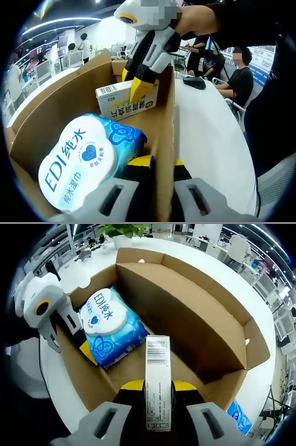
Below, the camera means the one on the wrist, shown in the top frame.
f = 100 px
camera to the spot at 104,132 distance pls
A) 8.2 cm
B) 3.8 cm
A) 8.2 cm
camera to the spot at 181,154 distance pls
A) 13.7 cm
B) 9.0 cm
A) 13.7 cm
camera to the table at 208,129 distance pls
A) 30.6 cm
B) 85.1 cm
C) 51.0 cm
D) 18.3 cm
D) 18.3 cm
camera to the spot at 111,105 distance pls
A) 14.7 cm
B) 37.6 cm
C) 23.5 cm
A) 14.7 cm
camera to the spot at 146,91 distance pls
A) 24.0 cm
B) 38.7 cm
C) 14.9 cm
C) 14.9 cm
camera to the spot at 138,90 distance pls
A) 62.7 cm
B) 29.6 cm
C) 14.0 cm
C) 14.0 cm
